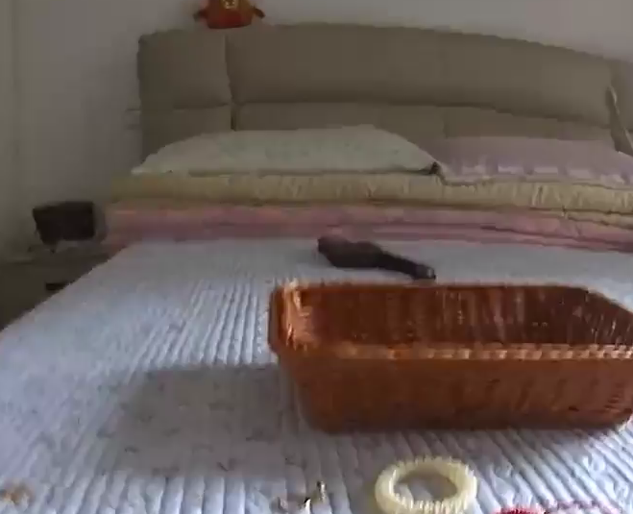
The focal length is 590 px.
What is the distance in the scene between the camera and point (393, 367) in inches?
13.76

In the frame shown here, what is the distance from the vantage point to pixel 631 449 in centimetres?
35.0

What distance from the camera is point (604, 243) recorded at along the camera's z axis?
134.4 cm

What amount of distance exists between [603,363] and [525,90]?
1.79 metres

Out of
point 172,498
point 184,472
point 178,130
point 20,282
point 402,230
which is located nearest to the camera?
point 172,498

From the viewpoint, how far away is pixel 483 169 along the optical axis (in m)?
1.49

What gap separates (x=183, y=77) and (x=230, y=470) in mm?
1746

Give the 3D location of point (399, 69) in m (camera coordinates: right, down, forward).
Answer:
(0.280, -0.634, 1.911)

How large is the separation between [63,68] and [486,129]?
4.860ft

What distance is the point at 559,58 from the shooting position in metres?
1.94

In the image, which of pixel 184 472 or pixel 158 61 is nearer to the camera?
pixel 184 472

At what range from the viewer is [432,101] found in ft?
6.27

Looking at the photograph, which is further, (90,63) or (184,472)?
(90,63)

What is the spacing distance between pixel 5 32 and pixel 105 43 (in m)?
0.40

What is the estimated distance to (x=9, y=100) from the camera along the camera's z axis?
1.91m

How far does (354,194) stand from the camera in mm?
1401

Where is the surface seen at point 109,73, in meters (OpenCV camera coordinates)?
(-0.713, -0.691, 1.983)

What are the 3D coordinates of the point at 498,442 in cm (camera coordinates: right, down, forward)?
(12.3, 11.8, 37.0)

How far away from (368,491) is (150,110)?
5.843 ft

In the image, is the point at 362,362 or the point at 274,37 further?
the point at 274,37

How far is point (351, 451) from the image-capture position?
1.201 feet

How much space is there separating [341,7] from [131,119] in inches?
32.98

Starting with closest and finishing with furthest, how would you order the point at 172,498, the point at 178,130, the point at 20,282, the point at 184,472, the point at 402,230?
the point at 172,498 < the point at 184,472 < the point at 402,230 < the point at 20,282 < the point at 178,130
